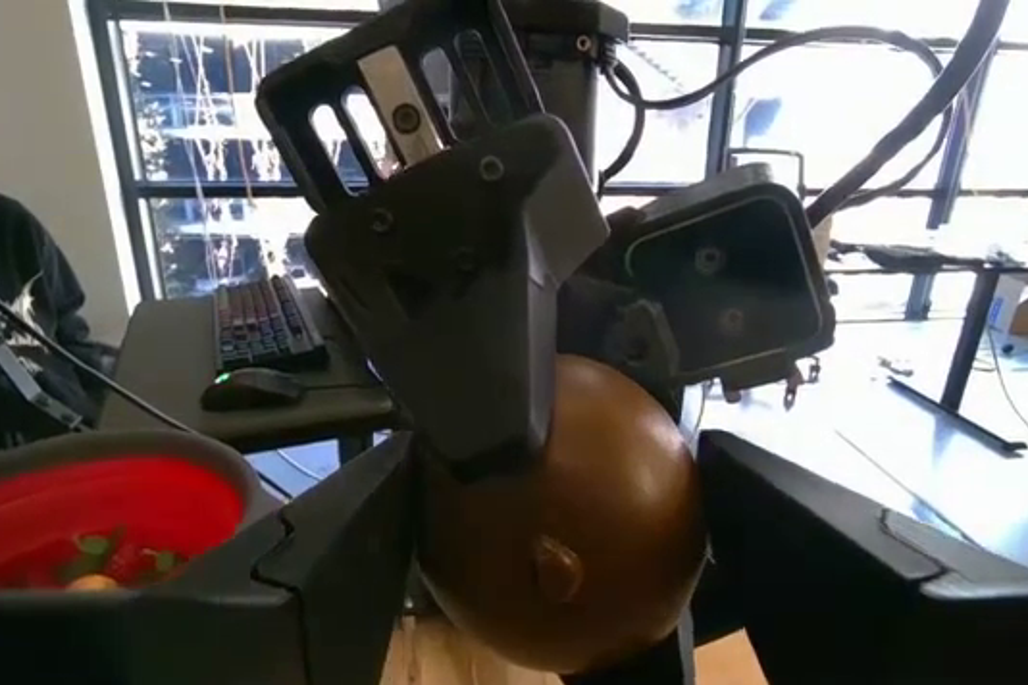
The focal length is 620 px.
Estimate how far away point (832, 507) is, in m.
0.07
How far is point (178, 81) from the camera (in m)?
3.06
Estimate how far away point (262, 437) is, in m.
0.75
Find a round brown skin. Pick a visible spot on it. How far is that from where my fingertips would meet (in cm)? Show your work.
Where the fingertips would meet: pixel (569, 452), depth ≈ 10.9 cm
Round brown skin: pixel (680, 520), depth ≈ 9.0 cm
Forward = object depth - fingertip depth = 9.0 - 10.9 = -1.9 cm
Right of the fingertips ≈ 1.4 cm
Down from the fingertips ≈ 0.7 cm
Distance = sqrt(forward^2 + right^2 + down^2) = sqrt((-1.9)^2 + 1.4^2 + 0.7^2) = 2.5 cm
